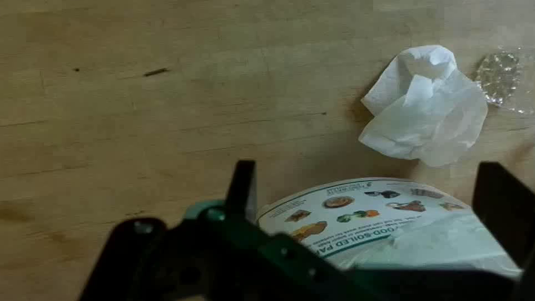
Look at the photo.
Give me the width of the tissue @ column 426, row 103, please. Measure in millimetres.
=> 112 millimeters
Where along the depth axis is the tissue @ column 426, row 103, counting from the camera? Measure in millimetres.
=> 386 millimeters
